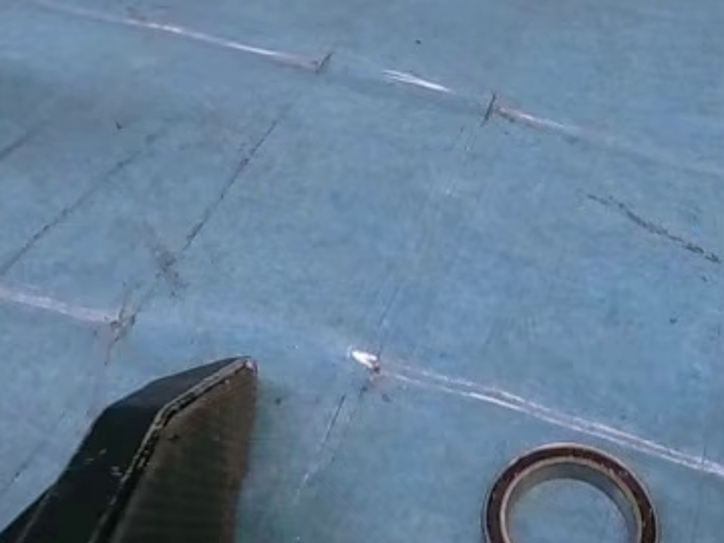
* **pixel (312,280) distance from lens:** 12.4 cm.
* **pixel (546,421) observed depth:** 10.3 cm.
* **measured depth of pixel (634,437):** 10.0 cm.
* **depth of pixel (578,228):** 12.7 cm.
* **pixel (690,411) camera depth:** 10.2 cm.
* **pixel (453,242) range from camera:** 12.7 cm.
* **d(pixel (312,280), pixel (453,242)):** 2.3 cm.
